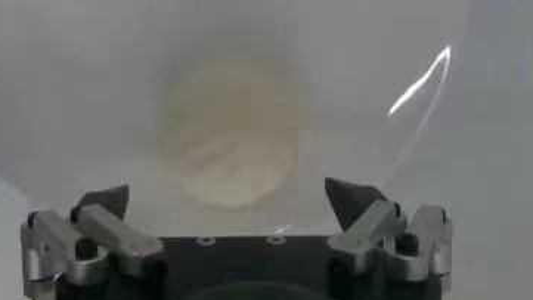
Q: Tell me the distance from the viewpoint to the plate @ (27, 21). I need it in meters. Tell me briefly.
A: The plate @ (27, 21) is at a depth of 0.251 m.
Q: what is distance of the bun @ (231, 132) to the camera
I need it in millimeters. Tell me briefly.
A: In this image, the depth of the bun @ (231, 132) is roughly 284 mm.
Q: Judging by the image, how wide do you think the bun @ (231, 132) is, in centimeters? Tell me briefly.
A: From the image, the width of the bun @ (231, 132) is estimated at 8.2 cm.
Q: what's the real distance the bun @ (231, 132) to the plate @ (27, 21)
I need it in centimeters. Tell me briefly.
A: From the bun @ (231, 132) to the plate @ (27, 21) it is 12.7 cm.
